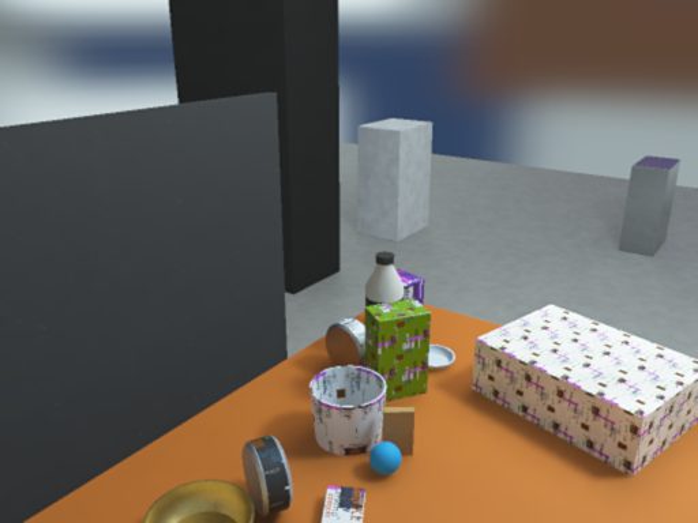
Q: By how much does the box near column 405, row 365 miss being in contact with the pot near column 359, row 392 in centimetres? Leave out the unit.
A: 3.5
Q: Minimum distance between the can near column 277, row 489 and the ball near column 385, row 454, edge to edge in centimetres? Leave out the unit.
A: 11.4
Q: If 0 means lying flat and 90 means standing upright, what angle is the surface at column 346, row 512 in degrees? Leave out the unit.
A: 0
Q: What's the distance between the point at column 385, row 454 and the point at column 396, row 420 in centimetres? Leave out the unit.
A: 4.9
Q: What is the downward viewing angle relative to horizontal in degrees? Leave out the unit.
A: 21
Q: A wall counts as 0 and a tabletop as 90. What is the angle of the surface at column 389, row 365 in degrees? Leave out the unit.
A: 0
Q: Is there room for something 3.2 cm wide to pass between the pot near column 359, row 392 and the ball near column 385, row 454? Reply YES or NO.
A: NO.
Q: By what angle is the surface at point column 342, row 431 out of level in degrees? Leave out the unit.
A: 85
